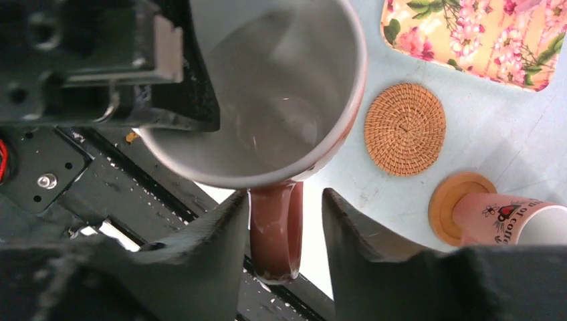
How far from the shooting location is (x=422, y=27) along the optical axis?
0.992 feet

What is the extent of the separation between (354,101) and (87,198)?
0.920ft

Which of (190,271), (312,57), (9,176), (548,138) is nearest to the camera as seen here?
(190,271)

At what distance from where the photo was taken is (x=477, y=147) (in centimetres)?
33.3

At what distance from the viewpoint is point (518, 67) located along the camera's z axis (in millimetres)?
326

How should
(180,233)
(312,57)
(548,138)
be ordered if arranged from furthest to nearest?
(548,138) > (312,57) > (180,233)

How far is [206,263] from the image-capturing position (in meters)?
0.08

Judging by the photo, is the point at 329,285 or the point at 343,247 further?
the point at 329,285

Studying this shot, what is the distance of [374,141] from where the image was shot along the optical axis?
0.31 metres

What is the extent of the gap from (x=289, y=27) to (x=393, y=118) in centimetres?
21.5

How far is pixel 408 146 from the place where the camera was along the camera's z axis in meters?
0.31

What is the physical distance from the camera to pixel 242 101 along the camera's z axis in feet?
0.52

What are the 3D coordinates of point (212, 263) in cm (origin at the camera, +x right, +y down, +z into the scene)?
(-2.1, 3.0, 8.3)

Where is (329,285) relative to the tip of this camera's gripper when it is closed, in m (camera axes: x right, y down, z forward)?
(0.050, 0.122, 0.173)

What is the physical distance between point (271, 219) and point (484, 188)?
327 millimetres

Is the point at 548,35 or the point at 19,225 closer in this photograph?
the point at 19,225

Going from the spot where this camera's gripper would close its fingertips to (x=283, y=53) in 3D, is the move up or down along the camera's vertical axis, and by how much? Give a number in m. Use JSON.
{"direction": "up", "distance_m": 0.070}

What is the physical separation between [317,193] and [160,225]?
6.40 inches

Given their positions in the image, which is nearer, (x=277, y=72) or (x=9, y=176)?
(x=277, y=72)

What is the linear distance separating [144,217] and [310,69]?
230 mm

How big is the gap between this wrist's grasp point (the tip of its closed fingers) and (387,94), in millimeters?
208

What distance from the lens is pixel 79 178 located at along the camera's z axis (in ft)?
0.88

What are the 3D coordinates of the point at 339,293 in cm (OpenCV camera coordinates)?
(2.0, 5.0, 10.9)

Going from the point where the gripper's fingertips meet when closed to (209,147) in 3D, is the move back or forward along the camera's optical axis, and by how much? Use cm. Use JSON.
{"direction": "back", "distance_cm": 2.4}

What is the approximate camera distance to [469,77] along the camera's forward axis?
1.052 ft

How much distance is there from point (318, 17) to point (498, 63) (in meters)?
0.31

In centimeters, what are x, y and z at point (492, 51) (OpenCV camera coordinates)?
(23.1, -12.2, 31.8)
